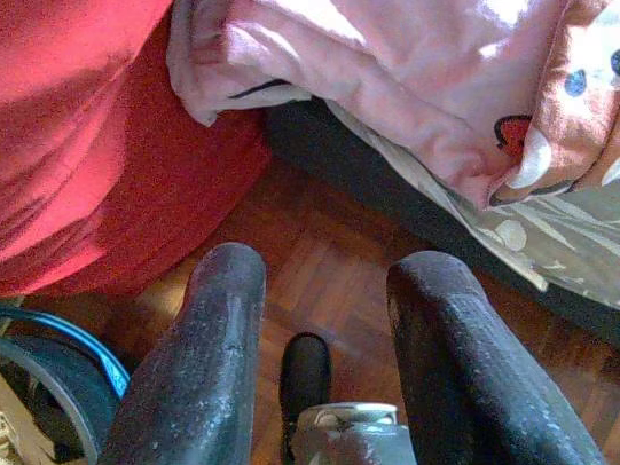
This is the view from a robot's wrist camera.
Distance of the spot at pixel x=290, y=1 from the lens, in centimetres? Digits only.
29.9

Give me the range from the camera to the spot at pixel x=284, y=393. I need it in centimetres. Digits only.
65.3

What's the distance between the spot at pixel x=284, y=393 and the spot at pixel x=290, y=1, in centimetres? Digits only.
51.5

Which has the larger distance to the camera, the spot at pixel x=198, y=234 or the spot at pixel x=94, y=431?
spot at pixel x=198, y=234

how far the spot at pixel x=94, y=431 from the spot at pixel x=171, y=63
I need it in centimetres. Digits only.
34.6

